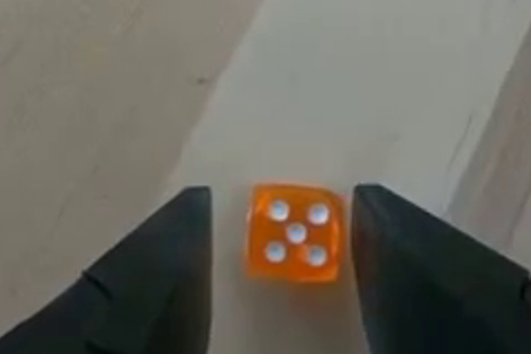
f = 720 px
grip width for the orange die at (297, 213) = 1.4 cm
